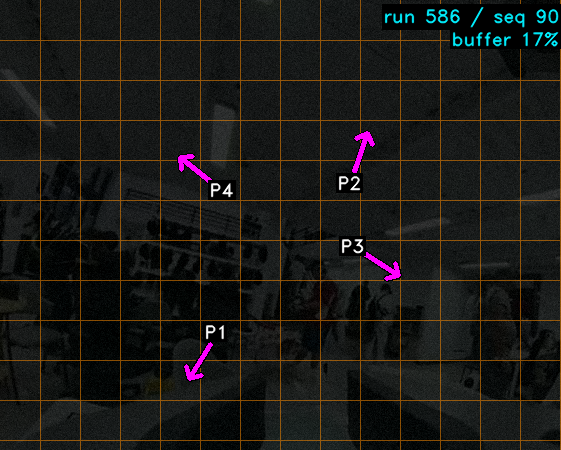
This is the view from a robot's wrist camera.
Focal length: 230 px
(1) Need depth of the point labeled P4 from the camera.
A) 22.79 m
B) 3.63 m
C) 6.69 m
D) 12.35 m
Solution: B) 3.63 m
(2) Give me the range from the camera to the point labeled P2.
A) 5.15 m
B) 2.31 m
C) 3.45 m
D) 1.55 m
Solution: B) 2.31 m
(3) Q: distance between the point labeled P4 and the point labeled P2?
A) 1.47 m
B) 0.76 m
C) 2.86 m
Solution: C) 2.86 m
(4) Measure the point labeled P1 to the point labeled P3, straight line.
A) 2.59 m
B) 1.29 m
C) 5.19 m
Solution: C) 5.19 m
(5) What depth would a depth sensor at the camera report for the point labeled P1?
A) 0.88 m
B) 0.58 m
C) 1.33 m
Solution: A) 0.88 m
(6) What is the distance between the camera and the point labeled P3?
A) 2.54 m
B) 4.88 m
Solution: B) 4.88 m
